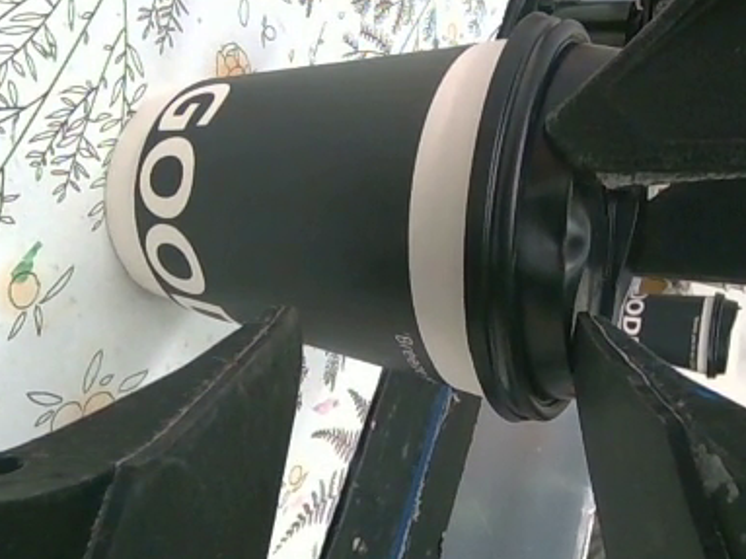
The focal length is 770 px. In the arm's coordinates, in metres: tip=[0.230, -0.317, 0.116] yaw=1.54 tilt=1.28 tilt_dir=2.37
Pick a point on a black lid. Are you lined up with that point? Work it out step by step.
Black lid: pixel (526, 230)
Going straight down, the gripper lands at: (435, 327)
Error right in the image ≈ -0.004 m
Error up in the image ≈ 0.020 m
Image right, in the arm's axes = (cos(yaw), sin(yaw)) = (cos(1.54), sin(1.54)) = (0.031, 1.000)
Image up, in the arm's axes = (-sin(yaw), cos(yaw)) = (-1.000, 0.031)
Move = error right × image right + error up × image up = -0.004 × (0.031, 1.000) + 0.020 × (-1.000, 0.031) = (-0.020, -0.003) m
New position = tip + move = (0.230, -0.317) + (-0.020, -0.003) = (0.210, -0.320) m
Distance to move = √((-0.020)² + (-0.003)²) = 0.02022 m
Lined up (within 0.02 m)? 0.02022 ≥ 0.02, so no
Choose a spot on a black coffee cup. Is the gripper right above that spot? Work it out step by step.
Black coffee cup: pixel (324, 219)
Going straight down, the gripper lands at: (435, 327)
Error right in the image ≈ -0.005 m
Error up in the image ≈ 0.021 m
Image right, in the arm's axes = (cos(yaw), sin(yaw)) = (cos(1.54), sin(1.54)) = (0.031, 1.000)
Image up, in the arm's axes = (-sin(yaw), cos(yaw)) = (-1.000, 0.031)
Move = error right × image right + error up × image up = -0.005 × (0.031, 1.000) + 0.021 × (-1.000, 0.031) = (-0.021, -0.004) m
New position = tip + move = (0.230, -0.317) + (-0.021, -0.004) = (0.209, -0.321) m
Distance to move = √((-0.021)² + (-0.004)²) = 0.021 m
Lined up (within 0.02 m)? 0.021 ≥ 0.02, so no
